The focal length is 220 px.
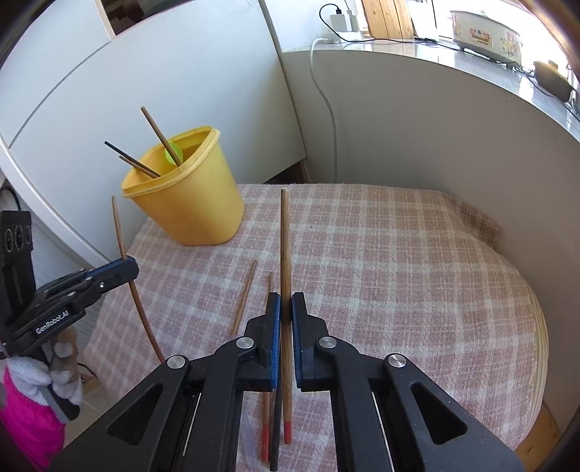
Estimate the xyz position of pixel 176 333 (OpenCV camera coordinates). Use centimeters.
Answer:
(-14.1, 11.9, 24.6)

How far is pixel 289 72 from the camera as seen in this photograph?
403mm

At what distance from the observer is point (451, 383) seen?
134mm

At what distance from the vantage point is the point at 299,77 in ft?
1.286

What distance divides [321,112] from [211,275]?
39.1 cm

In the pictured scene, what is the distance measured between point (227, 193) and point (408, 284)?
0.245m

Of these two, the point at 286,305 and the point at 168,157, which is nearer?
the point at 286,305

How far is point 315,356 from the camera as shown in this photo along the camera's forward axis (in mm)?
75

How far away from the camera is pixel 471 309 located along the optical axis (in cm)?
16.8

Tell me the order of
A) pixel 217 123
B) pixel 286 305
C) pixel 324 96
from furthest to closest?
pixel 217 123 > pixel 324 96 > pixel 286 305

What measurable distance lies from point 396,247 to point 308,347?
207mm

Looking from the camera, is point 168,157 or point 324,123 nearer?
point 168,157

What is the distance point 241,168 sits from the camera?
0.530 metres

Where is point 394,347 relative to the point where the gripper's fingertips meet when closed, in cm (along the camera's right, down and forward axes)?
(10.3, 6.5, 5.0)

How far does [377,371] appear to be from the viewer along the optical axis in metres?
0.064

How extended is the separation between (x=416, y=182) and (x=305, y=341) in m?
0.356

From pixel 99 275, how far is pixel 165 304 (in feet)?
0.534

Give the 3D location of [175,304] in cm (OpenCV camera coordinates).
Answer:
(-15.2, 8.6, 27.3)

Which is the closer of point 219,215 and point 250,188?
point 219,215

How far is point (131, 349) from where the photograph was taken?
0.243 metres

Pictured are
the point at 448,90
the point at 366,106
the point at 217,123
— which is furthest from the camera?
the point at 217,123

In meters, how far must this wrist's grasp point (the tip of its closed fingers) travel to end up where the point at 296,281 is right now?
0.123

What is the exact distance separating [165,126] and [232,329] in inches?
15.77

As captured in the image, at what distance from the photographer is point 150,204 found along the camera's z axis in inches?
9.36

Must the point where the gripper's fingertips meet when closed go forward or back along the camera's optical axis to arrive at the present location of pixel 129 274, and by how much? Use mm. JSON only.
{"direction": "forward", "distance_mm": 21}

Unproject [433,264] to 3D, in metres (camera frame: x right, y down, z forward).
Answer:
(0.168, 0.026, 0.215)

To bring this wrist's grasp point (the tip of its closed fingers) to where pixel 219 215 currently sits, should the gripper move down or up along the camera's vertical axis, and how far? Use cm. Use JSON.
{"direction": "up", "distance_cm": 7.0}
